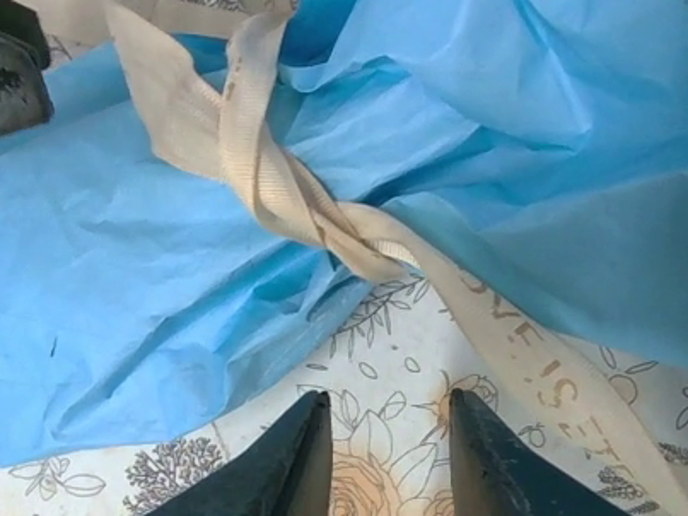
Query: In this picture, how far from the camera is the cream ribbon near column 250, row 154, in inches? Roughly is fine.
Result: approx. 7 in
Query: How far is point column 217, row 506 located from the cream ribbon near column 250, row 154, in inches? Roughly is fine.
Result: approx. 4 in
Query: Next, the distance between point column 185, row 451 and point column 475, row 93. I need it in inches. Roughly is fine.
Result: approx. 7 in
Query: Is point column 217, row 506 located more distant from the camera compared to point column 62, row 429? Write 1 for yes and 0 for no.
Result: 0
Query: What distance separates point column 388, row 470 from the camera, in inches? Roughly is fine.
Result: approx. 9 in
